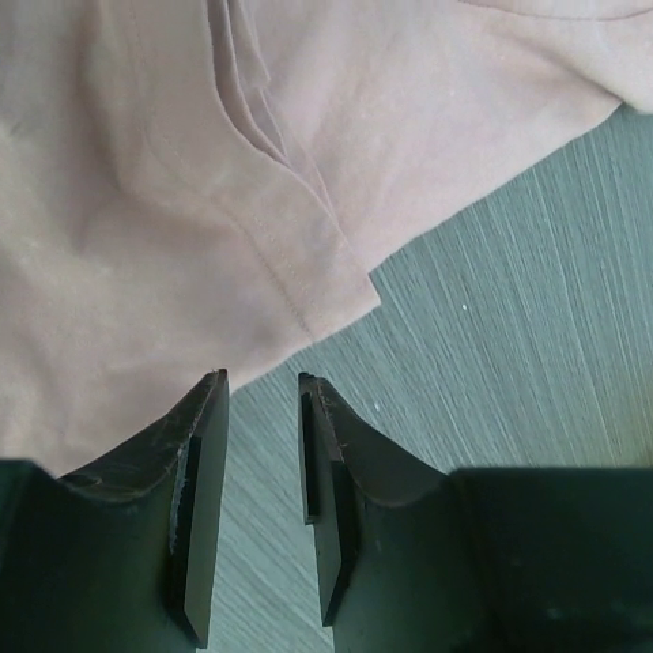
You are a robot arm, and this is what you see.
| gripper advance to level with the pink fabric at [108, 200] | 0.048 m |
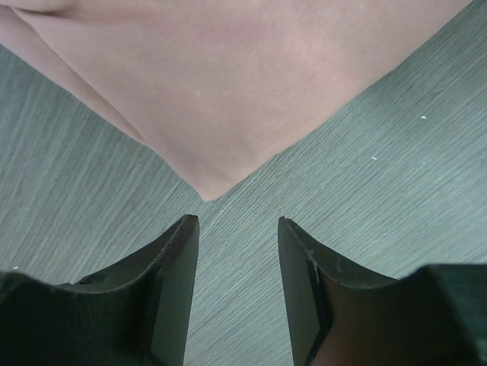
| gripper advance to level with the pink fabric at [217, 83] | 0.048 m |
